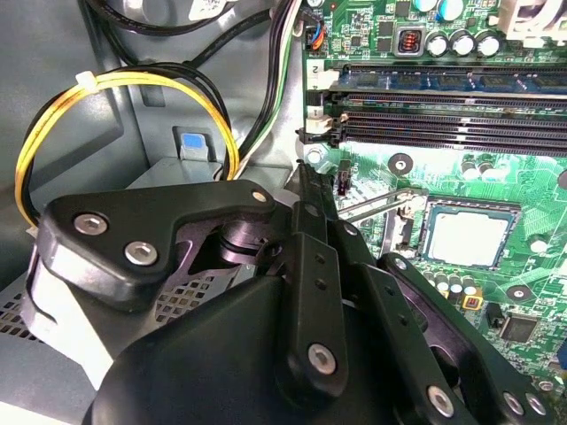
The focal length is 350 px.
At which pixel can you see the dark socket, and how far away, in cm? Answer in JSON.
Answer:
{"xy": [425, 232], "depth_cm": 18.8}

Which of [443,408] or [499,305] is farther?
[499,305]

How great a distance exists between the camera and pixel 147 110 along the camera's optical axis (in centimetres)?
20.9

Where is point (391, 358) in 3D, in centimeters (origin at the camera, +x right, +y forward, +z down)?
(2.3, 7.4, 3.1)

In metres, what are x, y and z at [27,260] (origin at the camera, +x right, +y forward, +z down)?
(-0.115, 0.157, 0.023)

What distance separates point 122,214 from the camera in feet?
0.258

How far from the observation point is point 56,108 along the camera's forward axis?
0.121 meters

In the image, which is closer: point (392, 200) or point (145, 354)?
point (145, 354)

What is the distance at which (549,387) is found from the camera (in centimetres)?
23.1

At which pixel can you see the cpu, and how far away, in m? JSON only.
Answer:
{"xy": [467, 237], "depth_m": 0.179}

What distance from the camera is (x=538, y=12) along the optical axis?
0.348ft

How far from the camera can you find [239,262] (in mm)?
112

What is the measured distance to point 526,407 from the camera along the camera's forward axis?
79 millimetres

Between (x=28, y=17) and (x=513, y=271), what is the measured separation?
26.4 centimetres

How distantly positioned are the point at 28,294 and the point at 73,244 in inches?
1.02

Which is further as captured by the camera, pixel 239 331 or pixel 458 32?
pixel 458 32

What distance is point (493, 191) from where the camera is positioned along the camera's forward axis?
0.556 ft

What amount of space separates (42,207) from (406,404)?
16.9 cm

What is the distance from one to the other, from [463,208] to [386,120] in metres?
0.061
